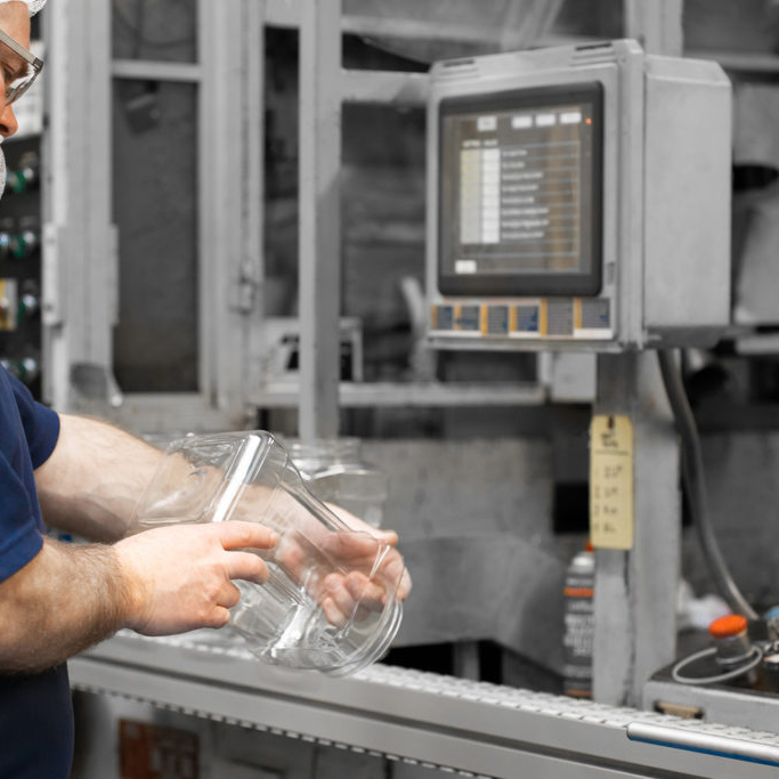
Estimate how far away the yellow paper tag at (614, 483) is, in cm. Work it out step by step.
Endpoints: (611, 415), (611, 550)
Physical span ≈ 19.1 cm
Span in pixels = 550 − 415 = 135 px
Focal length ≈ 2570 px
Distance from the camera = focal length × physical span ÷ span in pixels = 2570 × 19.1 ÷ 135 = 363.6 cm
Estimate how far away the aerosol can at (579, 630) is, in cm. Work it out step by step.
Endpoints: (579, 552), (577, 697)
Physical span ≈ 21.0 cm
Span in pixels = √((579 − 577)² + (697 − 552)²) = 145 px
Distance from the camera = focal length × physical span ÷ span in pixels = 2570 × 21.0 ÷ 145 = 372.2 cm
